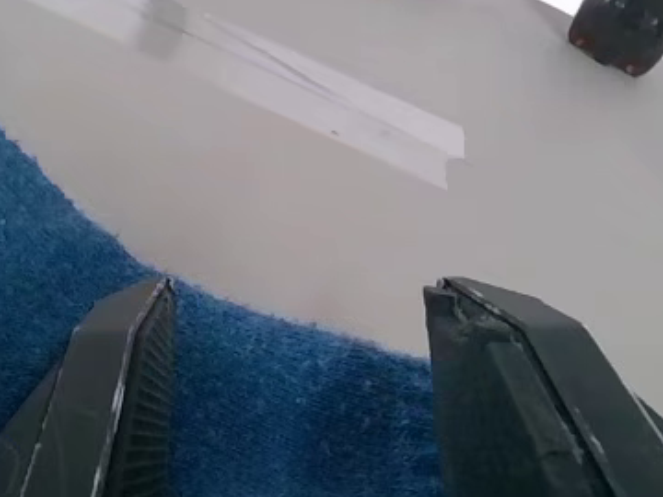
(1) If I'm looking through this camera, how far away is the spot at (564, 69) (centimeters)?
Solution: 40.6 centimeters
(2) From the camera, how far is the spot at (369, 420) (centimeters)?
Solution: 10.3 centimeters
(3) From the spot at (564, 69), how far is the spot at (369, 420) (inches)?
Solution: 13.7 inches
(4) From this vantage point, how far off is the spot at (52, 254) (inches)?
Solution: 3.5 inches
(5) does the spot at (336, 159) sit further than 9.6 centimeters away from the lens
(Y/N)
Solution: Y
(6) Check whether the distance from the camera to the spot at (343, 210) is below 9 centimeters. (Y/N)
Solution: N
